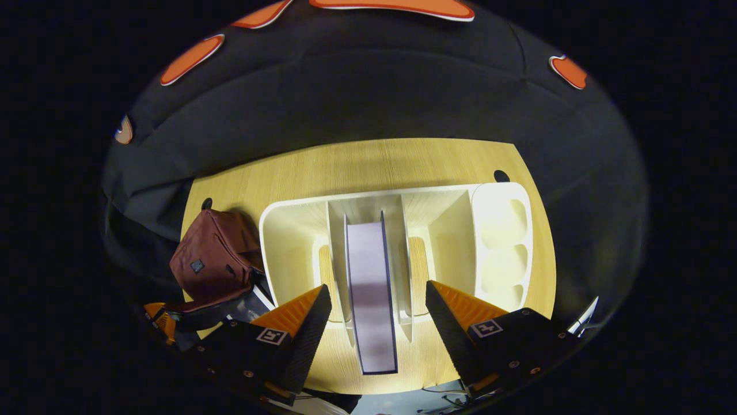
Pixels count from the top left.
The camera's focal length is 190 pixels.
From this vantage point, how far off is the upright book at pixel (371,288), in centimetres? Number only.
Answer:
12.9
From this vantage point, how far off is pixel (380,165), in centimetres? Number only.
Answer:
42.8
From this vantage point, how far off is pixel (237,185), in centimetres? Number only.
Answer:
45.7
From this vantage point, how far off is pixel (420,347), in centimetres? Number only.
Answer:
27.9
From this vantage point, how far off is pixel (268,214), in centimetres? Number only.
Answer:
19.5
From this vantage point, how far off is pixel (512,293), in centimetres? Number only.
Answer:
18.2
